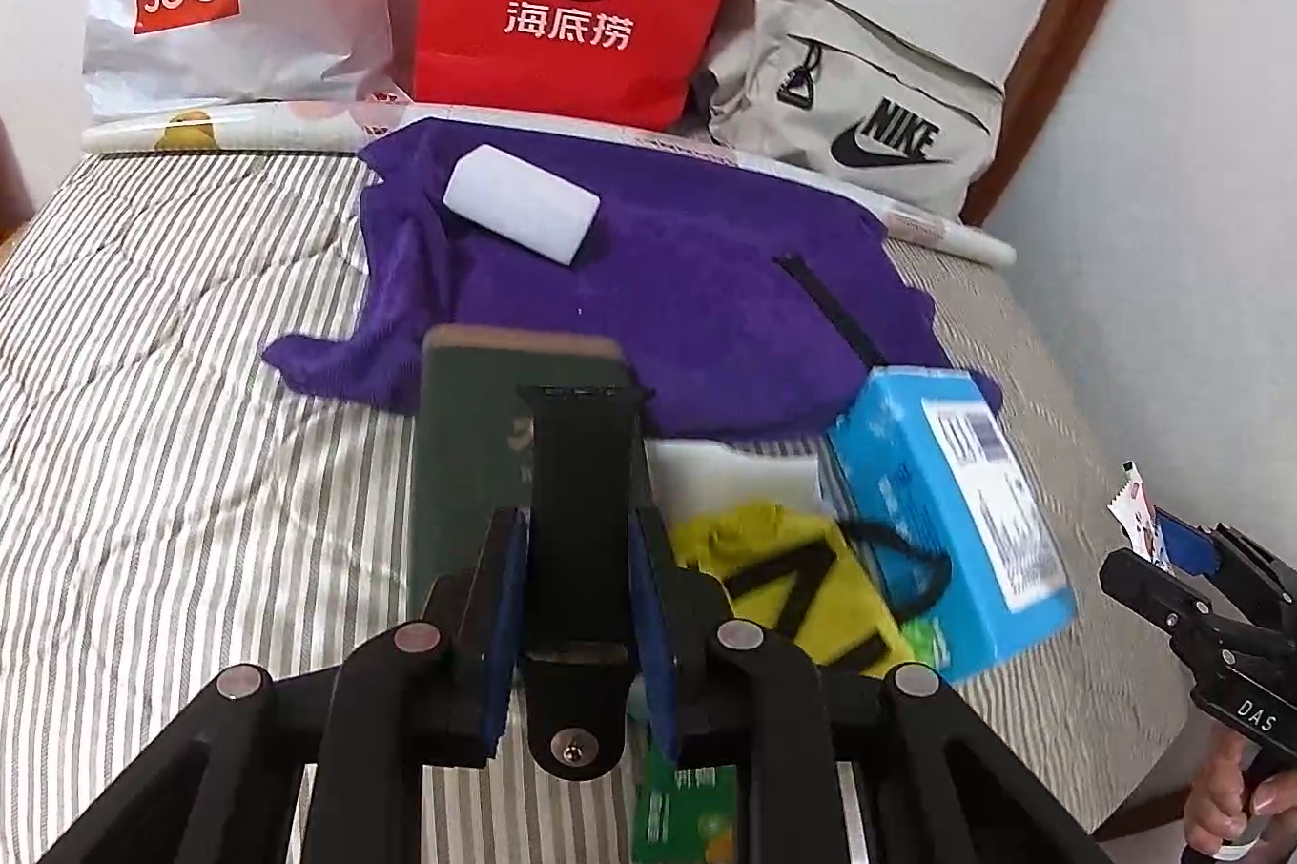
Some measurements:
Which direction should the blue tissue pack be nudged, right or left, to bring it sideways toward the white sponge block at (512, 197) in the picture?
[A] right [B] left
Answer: B
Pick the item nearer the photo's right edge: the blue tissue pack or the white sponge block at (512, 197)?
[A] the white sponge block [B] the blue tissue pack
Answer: B
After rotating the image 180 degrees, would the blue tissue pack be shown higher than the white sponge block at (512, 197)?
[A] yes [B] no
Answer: A
